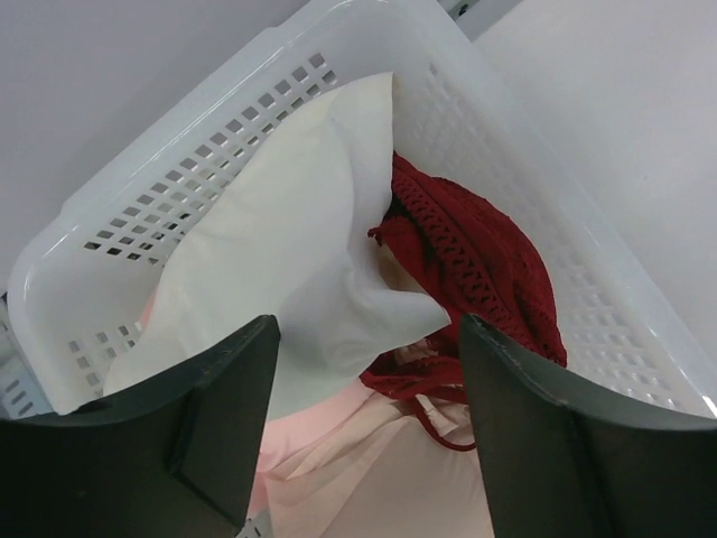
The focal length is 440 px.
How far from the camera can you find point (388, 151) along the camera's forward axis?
0.188 metres

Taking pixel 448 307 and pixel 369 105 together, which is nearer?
pixel 448 307

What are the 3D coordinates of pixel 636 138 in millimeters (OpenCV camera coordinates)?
(162, -78, 256)

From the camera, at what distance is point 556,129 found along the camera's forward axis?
0.266 m

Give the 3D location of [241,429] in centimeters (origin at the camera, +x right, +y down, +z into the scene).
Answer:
(-3.1, 4.0, 10.8)

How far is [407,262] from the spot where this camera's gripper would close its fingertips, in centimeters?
2.8

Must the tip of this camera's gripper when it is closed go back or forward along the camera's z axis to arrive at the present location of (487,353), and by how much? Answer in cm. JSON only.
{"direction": "back", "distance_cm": 3.6}

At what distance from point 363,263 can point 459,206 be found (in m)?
0.042

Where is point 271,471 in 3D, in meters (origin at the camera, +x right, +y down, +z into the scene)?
(-0.054, 0.117, 0.254)

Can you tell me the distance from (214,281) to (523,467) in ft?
0.552

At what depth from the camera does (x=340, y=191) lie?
17.3 cm

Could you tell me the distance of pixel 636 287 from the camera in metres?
0.165

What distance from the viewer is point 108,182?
21.4 cm

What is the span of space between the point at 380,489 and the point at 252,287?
0.147 m

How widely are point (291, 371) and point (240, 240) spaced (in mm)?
82

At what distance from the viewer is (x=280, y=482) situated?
9.92 inches

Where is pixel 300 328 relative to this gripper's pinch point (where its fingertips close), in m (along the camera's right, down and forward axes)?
(-0.024, 0.003, 0.012)

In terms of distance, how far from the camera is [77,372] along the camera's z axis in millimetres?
230

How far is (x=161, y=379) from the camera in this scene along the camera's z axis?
0.091 m

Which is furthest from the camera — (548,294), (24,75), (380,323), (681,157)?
(681,157)

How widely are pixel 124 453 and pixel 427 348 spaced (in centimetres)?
21.6

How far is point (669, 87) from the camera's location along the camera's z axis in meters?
0.252

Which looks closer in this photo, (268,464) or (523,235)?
(523,235)

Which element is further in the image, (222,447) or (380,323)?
(380,323)

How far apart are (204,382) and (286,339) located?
0.078 m

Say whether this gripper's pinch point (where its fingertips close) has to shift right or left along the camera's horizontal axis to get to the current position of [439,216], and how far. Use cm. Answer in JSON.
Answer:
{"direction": "right", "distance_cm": 2.7}

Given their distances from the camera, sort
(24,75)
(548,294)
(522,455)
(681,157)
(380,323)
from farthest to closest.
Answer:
(681,157), (24,75), (548,294), (380,323), (522,455)
